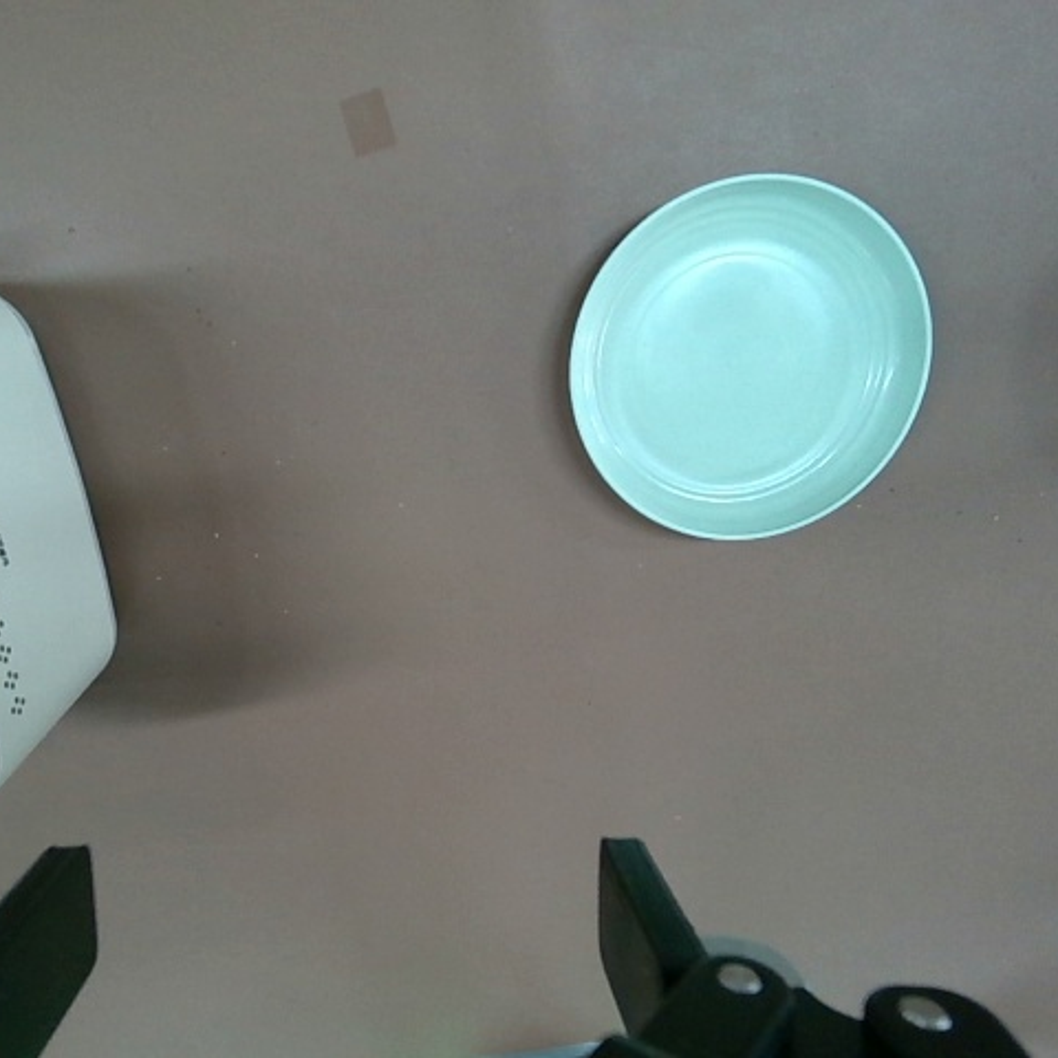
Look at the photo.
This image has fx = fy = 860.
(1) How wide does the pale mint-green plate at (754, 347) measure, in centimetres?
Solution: I'd say 19.9 cm.
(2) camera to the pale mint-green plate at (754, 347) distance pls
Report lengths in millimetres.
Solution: It's about 485 mm away.
